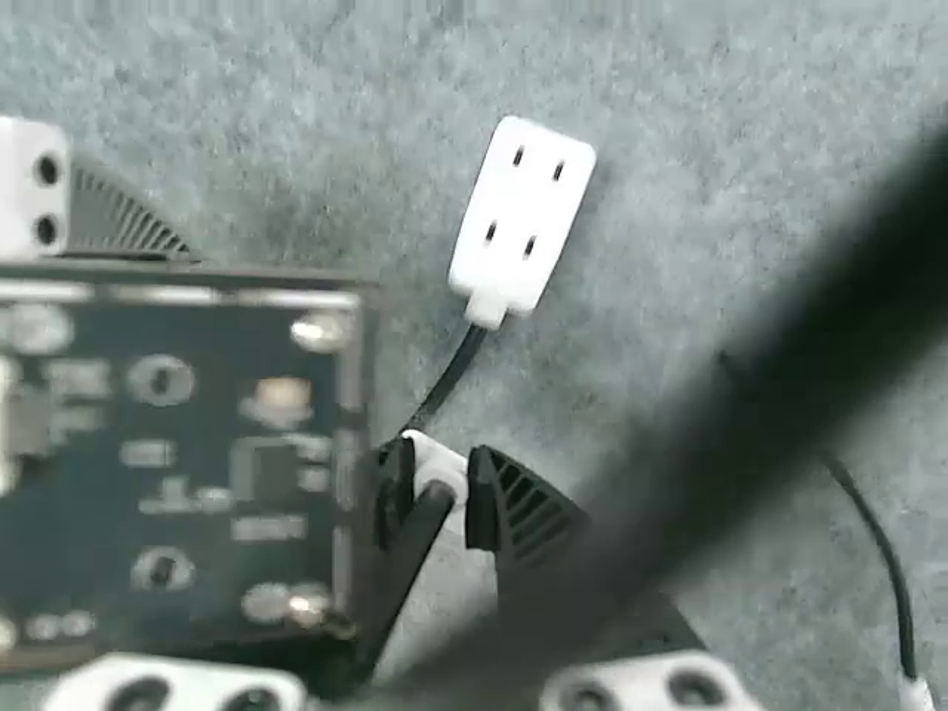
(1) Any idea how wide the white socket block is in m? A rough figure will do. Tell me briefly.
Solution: Best guess: 0.03 m.
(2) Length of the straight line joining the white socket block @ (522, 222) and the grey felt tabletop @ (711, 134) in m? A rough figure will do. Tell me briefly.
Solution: Around 0.07 m, point to point.
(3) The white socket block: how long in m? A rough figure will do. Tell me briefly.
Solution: 0.06 m, roughly.
